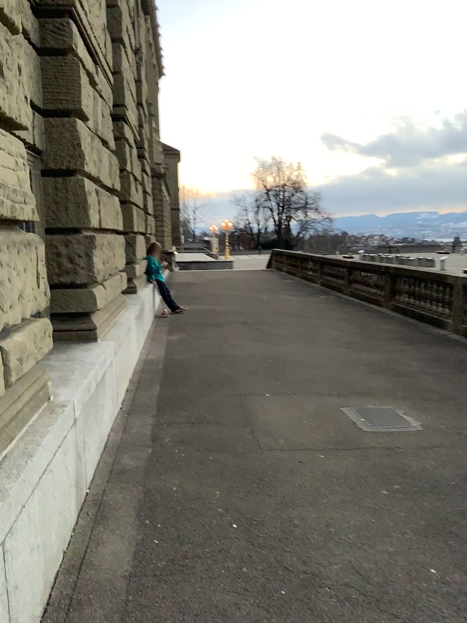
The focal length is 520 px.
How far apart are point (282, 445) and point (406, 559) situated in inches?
62.2

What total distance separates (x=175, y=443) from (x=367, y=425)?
1.76 meters

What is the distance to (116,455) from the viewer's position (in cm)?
399

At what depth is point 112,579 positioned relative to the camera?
2588 millimetres

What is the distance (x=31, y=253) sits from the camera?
8.87ft

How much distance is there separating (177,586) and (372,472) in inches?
71.6

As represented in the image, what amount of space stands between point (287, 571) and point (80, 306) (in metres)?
2.98

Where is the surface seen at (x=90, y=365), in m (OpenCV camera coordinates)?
(-1.13, 0.48, 4.11)

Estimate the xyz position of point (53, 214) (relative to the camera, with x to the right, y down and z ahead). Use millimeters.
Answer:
(-1571, -794, 4547)

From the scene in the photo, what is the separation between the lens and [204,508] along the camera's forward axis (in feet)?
10.7

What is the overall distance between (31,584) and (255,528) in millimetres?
1325

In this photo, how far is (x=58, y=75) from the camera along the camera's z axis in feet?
15.1

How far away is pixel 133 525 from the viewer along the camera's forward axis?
3055mm

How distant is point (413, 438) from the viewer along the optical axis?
14.7 feet

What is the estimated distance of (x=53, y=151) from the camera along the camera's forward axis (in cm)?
449

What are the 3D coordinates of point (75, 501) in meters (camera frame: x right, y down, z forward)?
(-0.88, 1.11, 2.91)

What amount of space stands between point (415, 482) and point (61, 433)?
2486mm

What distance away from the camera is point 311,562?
2.75 meters
